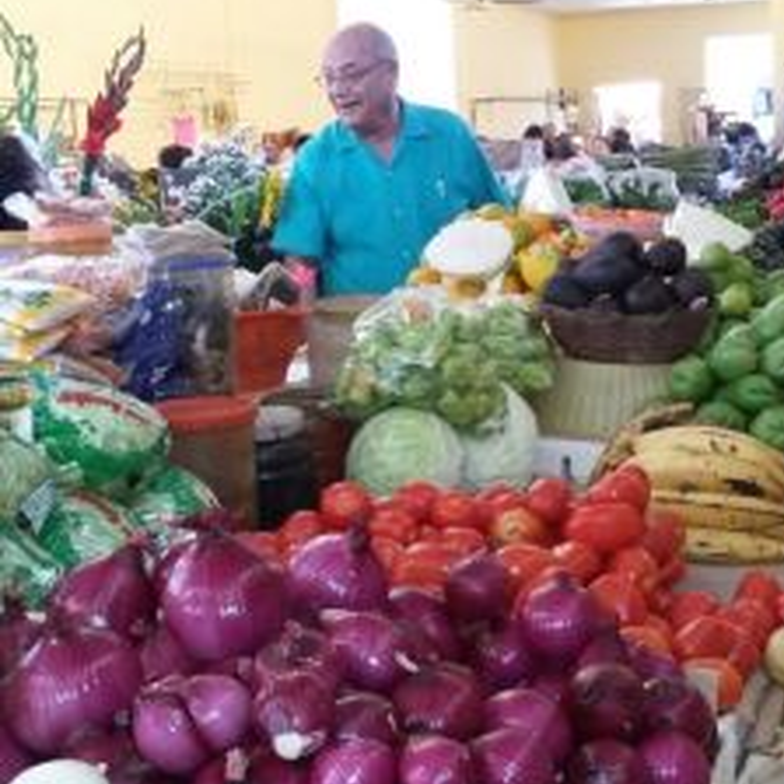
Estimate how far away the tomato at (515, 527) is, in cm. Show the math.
Edges: (491, 526), (546, 526)
Physical size ≈ 8.6 cm
Size in pixels = 546 - 491 = 55 px
Focal length ≈ 1750 px
Distance from the camera = focal length * physical size / size in pixels = 1750 * 8.6 / 55 = 273.6 cm
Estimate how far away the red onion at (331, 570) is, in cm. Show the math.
Edges: (286, 572), (385, 572)
Physical size ≈ 10.7 cm
Size in pixels = 385 - 286 = 99 px
Distance from the camera = focal length * physical size / size in pixels = 1750 * 10.7 / 99 = 189.1 cm
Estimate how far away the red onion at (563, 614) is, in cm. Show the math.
Edges: (558, 573), (558, 667)
Physical size ≈ 10.1 cm
Size in pixels = 667 - 573 = 94 px
Distance from the camera = focal length * physical size / size in pixels = 1750 * 10.1 / 94 = 188.0 cm
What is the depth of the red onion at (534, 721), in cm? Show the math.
Edges: (486, 703), (571, 740)
Physical size ≈ 8.9 cm
Size in pixels = sqrt((571 - 486)^2 + (740 - 703)^2) = 93 px
Distance from the camera = focal length * physical size / size in pixels = 1750 * 8.9 / 93 = 167.5 cm
